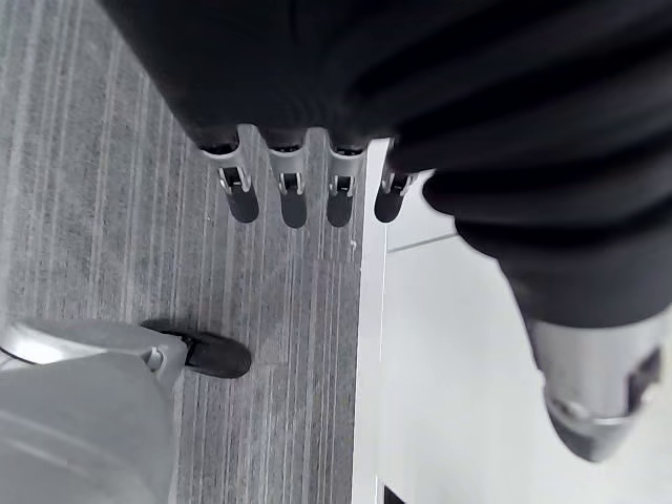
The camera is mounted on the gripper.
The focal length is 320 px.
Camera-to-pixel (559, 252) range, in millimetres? 63
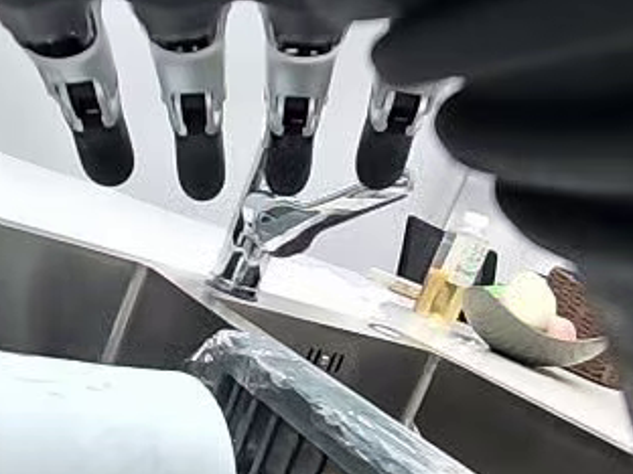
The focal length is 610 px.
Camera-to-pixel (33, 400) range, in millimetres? 110
